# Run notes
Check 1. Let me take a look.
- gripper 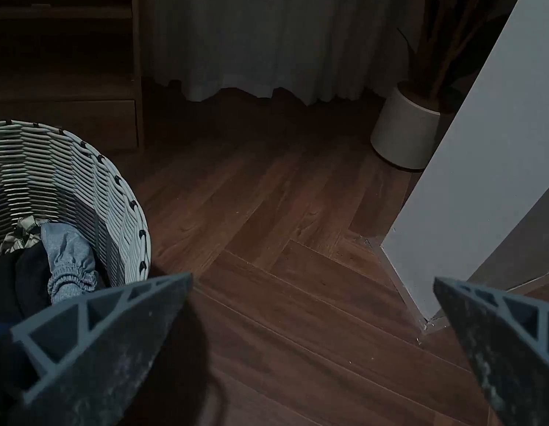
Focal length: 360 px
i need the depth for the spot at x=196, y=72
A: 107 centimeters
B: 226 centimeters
A
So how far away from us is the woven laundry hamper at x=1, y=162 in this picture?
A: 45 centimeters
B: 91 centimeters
A
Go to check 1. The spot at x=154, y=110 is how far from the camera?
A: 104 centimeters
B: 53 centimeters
A
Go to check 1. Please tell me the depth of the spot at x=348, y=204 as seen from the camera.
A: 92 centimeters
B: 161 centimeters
A
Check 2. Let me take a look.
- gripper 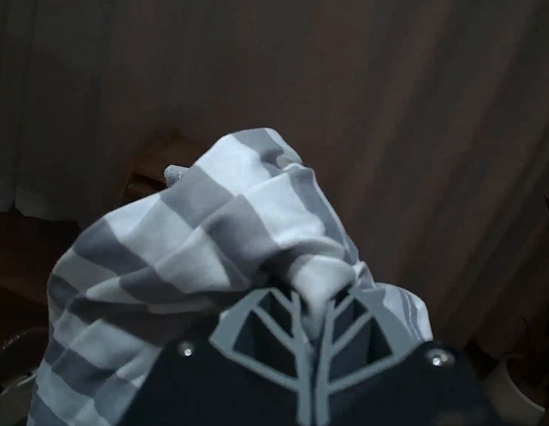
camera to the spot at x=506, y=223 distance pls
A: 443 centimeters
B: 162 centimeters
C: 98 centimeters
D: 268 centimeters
C
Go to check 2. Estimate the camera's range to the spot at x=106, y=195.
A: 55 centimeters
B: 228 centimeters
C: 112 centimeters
C
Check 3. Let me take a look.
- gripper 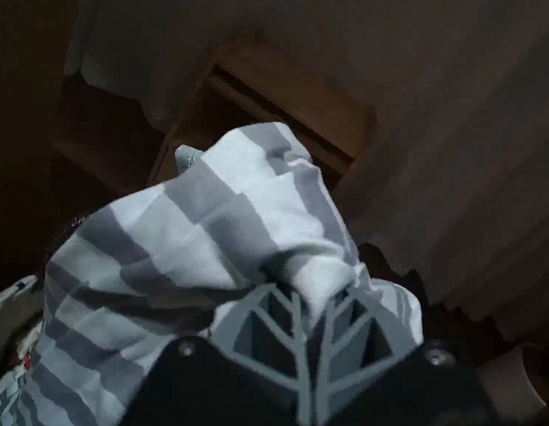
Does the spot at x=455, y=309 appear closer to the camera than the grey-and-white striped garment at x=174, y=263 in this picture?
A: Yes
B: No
B
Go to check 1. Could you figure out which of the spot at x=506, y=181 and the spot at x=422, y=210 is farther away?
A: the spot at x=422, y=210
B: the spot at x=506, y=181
A
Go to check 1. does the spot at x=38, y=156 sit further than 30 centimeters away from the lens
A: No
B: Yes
B
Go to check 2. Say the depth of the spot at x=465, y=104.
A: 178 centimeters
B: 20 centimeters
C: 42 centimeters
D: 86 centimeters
D
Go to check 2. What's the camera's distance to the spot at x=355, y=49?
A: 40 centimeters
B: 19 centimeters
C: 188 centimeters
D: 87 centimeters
D
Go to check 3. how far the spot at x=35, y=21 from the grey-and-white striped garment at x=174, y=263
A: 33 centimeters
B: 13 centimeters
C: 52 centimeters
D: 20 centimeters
A
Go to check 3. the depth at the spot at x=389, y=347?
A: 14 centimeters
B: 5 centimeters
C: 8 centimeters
C
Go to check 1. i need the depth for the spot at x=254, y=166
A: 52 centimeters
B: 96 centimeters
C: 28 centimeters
B
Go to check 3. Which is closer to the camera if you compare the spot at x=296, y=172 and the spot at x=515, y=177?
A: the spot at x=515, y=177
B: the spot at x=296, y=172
B
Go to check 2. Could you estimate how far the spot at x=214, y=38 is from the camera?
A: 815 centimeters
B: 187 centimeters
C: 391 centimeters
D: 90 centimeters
D
